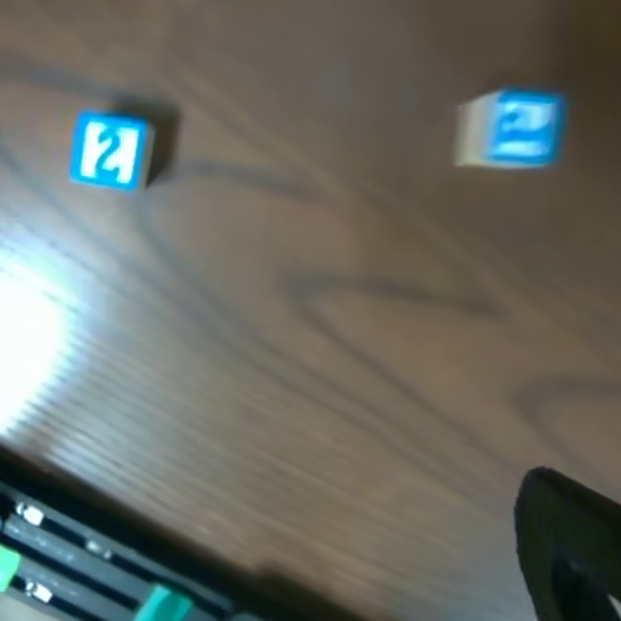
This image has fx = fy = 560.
### Which piece, right or left, would the block @ [112, 137] land in if the picture were sliced top to bottom at a point between the cube @ [511, 121] and the block @ [112, 137]?
left

### If the aim is to nudge the cube @ [511, 121] so it ends up nearer the block @ [112, 137], should the gripper contact the cube @ [511, 121] on its right or left side from the camera's perspective?
right

